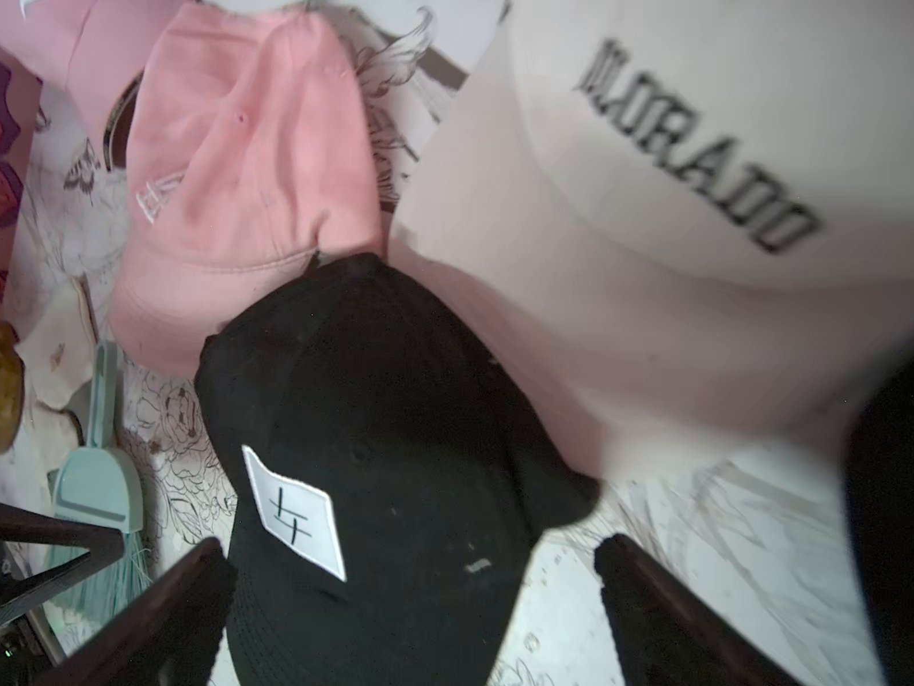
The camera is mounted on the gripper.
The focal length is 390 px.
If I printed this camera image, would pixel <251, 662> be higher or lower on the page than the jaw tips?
lower

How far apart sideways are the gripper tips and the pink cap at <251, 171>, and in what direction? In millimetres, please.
82mm left

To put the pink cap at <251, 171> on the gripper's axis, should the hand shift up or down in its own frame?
up

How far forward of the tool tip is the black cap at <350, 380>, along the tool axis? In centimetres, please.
5.5cm

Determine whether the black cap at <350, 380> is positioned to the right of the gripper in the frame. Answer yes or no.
no

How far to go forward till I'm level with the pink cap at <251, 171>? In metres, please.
0.145m

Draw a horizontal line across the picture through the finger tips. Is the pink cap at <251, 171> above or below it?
above

